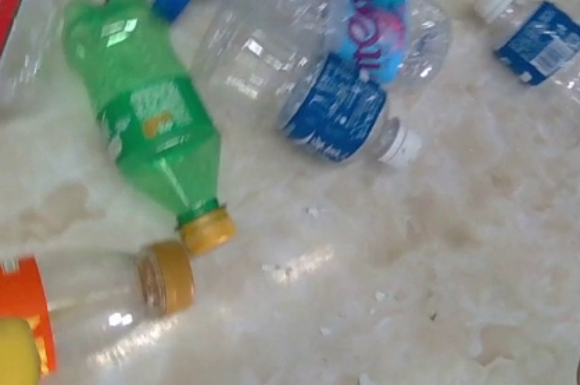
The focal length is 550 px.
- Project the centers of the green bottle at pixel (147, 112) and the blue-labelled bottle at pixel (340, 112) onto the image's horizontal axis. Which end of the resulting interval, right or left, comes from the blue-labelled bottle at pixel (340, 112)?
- Right
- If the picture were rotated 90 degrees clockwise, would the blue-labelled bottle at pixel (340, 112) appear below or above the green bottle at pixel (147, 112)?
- Below
